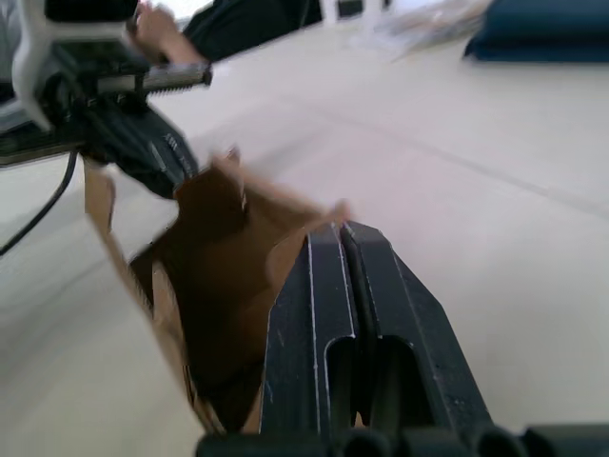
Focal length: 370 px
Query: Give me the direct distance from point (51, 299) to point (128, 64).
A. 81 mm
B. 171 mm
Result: B. 171 mm
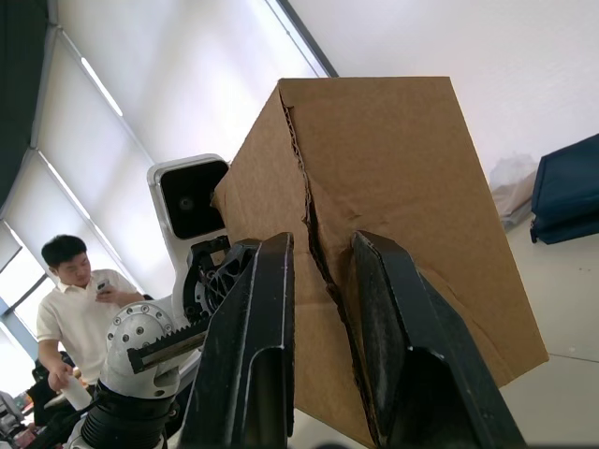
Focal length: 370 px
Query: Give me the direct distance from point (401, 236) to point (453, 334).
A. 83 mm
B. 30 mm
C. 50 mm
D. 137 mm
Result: C. 50 mm
